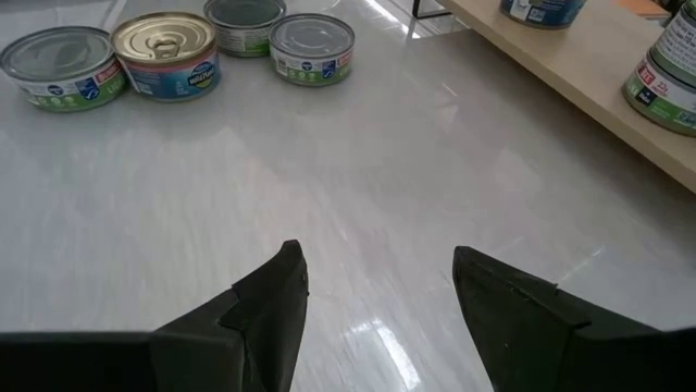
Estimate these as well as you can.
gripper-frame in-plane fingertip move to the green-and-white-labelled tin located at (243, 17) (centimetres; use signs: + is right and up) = (-12.7, +10.3)
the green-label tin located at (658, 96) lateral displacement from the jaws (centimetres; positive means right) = +21.8
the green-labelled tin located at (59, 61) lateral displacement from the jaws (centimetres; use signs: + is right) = -25.8
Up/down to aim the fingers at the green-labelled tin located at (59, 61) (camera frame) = up
